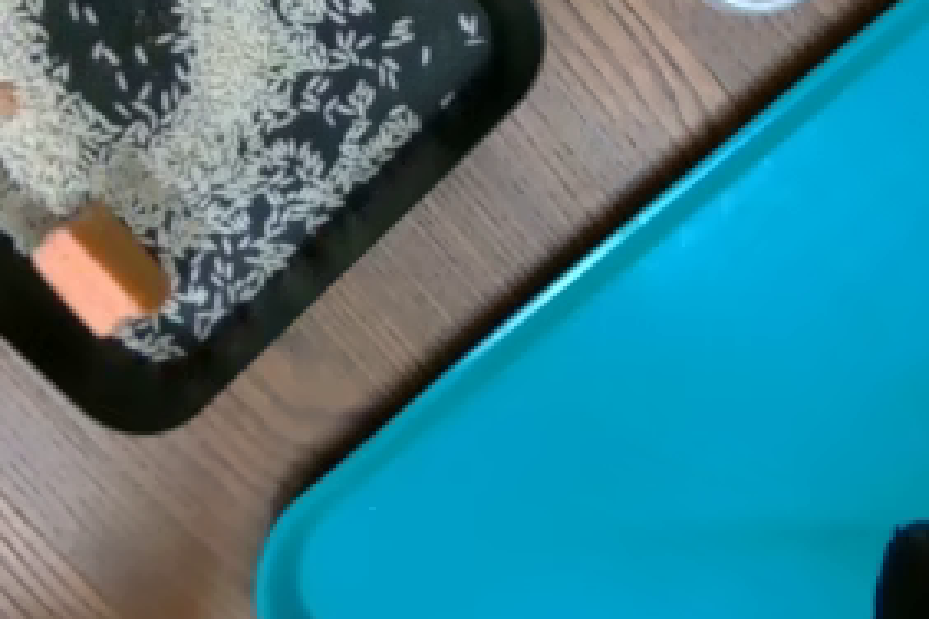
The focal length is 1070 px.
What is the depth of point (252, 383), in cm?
37.2
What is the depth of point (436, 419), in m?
0.37
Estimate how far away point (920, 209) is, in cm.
36.3
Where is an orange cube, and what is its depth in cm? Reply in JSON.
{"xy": [100, 274], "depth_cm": 32.2}
